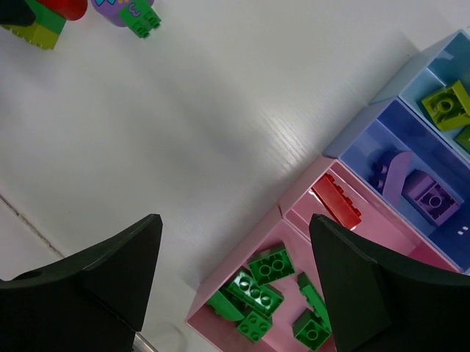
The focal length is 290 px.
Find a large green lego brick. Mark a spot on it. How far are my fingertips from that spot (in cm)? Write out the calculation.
Where the fingertips would meet: pixel (234, 221), depth ≈ 14.9 cm
Large green lego brick: pixel (272, 264), depth ≈ 32.8 cm
Ahead = object depth - fingertip depth = 32.8 - 14.9 = 17.9 cm
Right of the fingertips ≈ 3.9 cm
Down from the fingertips ≈ 7.5 cm
Distance = √(ahead² + right² + down²) = √(17.9² + 3.9² + 7.5²) = 19.8 cm
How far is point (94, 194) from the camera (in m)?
0.356
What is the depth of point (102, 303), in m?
0.084
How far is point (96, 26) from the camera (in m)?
0.329
